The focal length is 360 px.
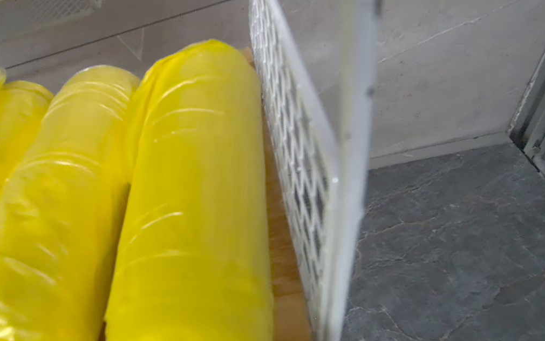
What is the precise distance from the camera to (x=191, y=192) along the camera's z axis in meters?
0.104

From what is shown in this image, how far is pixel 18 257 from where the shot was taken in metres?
0.092

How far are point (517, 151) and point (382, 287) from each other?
24.4 cm

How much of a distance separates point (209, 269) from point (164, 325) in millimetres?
17

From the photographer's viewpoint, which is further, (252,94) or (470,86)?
(470,86)

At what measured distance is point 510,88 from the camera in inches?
19.83

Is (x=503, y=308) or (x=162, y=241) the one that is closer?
(x=162, y=241)

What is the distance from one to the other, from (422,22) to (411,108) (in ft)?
0.319

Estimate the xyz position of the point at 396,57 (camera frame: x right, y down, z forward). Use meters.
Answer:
(0.127, -0.111, 0.449)

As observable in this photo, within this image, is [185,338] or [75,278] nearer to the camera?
[185,338]

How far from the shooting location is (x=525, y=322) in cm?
37.0

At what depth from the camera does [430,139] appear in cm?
52.9

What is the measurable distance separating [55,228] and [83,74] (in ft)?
0.301

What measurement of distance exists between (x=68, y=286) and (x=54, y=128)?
0.229 feet

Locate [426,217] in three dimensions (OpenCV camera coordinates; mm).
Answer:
(168, 53, 457)

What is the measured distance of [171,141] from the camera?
120mm

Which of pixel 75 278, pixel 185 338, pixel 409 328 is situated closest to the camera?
pixel 185 338

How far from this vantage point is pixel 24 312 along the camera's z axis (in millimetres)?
83

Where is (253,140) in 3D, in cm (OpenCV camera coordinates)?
(-0.8, -1.0, 13.6)

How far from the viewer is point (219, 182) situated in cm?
11.0

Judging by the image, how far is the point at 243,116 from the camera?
5.46 inches

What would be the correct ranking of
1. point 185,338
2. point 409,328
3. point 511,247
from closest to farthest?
point 185,338 → point 409,328 → point 511,247
